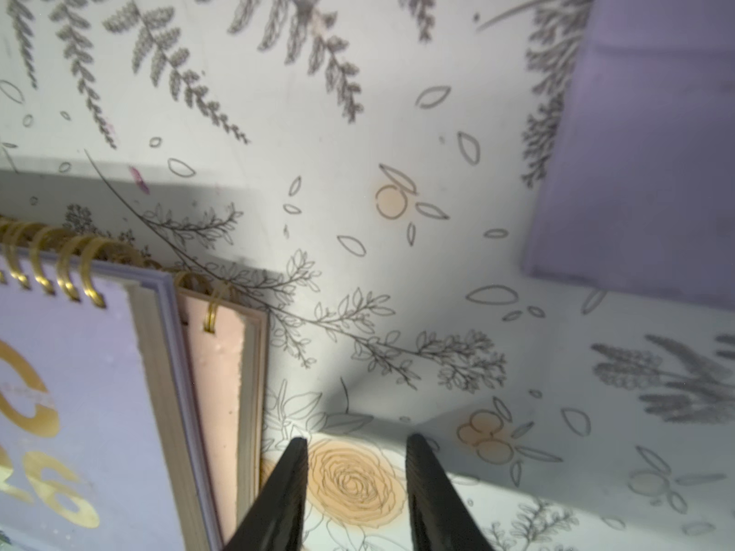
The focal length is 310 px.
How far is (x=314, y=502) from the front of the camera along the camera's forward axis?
0.116 metres

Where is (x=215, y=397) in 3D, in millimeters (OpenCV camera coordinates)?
(-47, 35, 91)

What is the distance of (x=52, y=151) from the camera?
9.1cm

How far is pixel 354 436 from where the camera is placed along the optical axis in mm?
100

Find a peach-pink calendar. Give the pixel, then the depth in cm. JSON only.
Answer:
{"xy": [218, 381], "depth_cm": 8.9}

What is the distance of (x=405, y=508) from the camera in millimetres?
106

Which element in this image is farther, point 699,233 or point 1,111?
point 1,111

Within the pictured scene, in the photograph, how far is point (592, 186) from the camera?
6.3cm

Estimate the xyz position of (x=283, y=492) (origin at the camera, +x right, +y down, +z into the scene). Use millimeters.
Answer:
(-19, 46, 69)

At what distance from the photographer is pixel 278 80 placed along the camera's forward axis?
0.070 m

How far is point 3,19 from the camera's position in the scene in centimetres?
8.1

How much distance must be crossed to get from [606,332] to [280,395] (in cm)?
9.2

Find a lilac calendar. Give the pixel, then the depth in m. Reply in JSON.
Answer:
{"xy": [27, 381], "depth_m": 0.091}

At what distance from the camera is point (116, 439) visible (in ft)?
0.296

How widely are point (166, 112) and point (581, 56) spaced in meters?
0.094

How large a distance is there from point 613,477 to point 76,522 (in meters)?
0.195

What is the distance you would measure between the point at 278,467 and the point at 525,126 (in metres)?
0.092
